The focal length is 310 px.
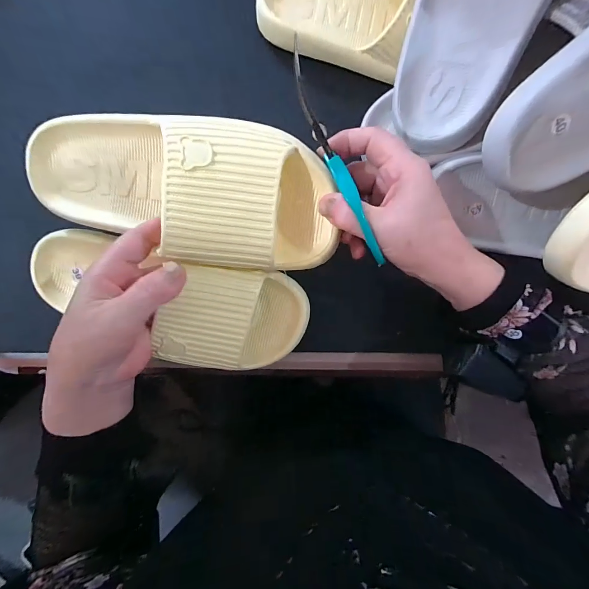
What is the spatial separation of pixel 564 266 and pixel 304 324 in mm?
196

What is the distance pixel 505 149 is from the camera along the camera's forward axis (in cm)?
22.9

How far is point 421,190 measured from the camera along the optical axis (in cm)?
21.5

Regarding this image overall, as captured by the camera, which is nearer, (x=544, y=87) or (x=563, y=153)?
(x=544, y=87)

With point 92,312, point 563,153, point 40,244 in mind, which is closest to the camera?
point 92,312

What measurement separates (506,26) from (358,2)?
0.155 meters

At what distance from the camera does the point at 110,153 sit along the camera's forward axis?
9.98 inches

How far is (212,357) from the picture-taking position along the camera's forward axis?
0.264 m

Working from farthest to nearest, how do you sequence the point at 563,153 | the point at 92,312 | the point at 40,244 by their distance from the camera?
the point at 40,244, the point at 563,153, the point at 92,312

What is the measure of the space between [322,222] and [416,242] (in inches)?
2.88

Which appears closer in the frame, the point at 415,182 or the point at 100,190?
the point at 415,182

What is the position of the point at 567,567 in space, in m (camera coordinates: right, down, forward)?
(0.187, 0.188, 0.209)

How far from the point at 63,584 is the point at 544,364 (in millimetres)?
410

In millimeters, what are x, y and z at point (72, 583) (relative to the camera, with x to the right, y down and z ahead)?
(-169, 219, 228)

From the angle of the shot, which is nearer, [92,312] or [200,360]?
[92,312]

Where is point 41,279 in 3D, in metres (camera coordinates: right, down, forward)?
(-0.235, -0.013, 0.289)

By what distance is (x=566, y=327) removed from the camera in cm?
23.7

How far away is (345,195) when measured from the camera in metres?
0.212

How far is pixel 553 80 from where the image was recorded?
21.0cm

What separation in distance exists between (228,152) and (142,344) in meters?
0.152

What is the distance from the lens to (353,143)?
23.2 cm

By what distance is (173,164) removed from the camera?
0.676 feet

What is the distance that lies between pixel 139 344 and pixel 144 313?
0.041m
